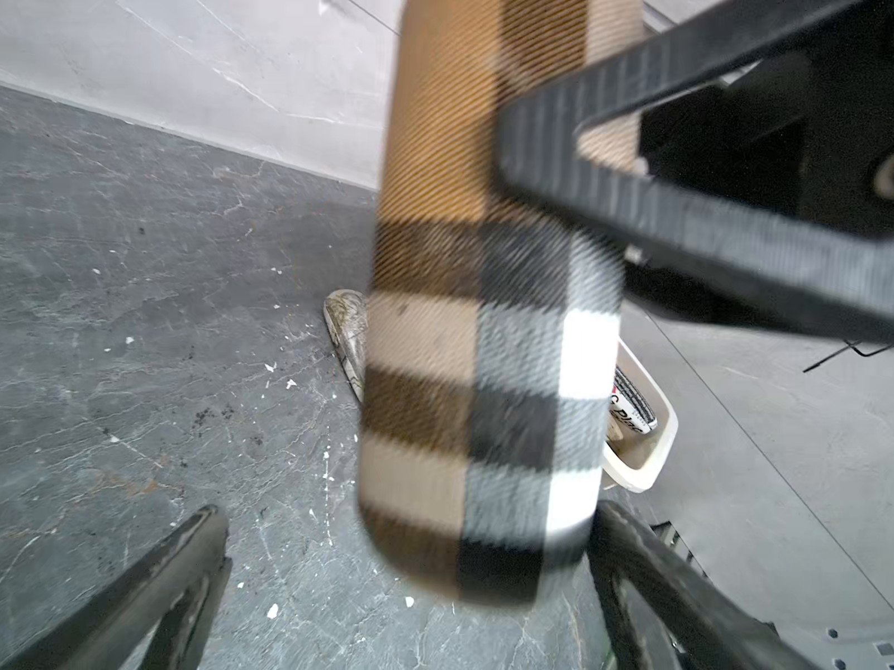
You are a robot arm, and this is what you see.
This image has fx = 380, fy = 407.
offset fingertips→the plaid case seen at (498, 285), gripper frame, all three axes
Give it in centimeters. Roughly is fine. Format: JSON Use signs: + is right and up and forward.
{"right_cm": 2, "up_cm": 6, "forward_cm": 1}
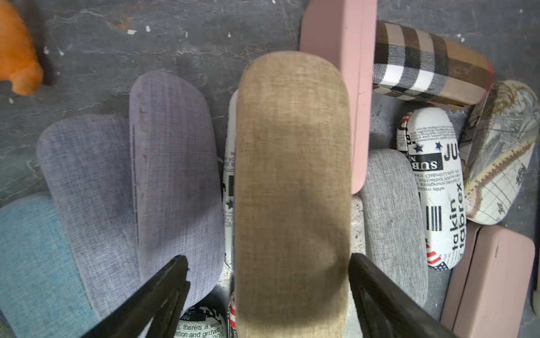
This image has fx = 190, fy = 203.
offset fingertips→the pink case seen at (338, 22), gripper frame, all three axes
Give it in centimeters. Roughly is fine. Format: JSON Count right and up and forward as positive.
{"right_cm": 5, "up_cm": 11, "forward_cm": 10}
